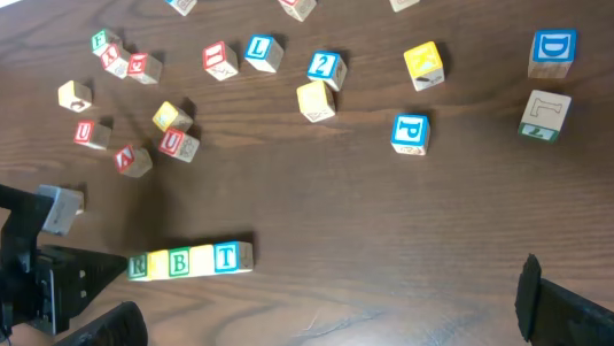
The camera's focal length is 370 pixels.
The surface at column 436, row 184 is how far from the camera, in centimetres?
About 34.9 centimetres from the camera.
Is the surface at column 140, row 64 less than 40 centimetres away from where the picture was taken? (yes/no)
No.
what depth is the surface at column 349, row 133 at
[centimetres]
The camera is 39.7 centimetres from the surface at column 349, row 133.
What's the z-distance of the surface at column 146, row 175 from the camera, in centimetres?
About 49.7 centimetres.
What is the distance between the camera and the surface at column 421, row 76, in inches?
I'd say 13.9 inches.
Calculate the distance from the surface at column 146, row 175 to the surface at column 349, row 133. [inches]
~10.9 inches
